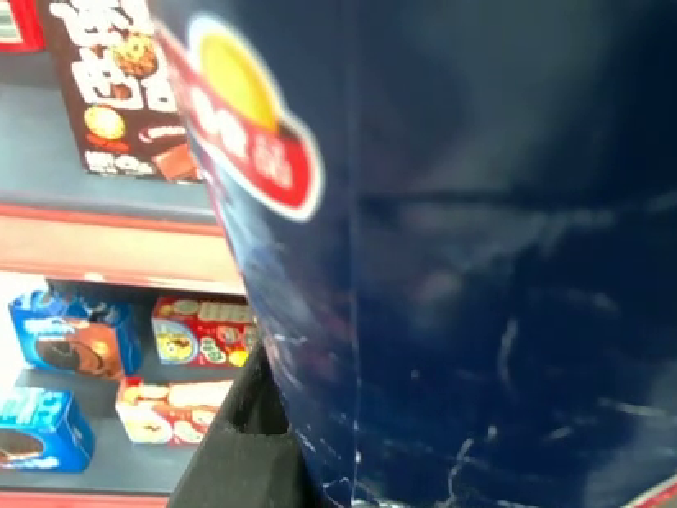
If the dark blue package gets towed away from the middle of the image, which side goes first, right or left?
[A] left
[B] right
A
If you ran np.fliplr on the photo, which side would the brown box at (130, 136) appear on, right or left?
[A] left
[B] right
B
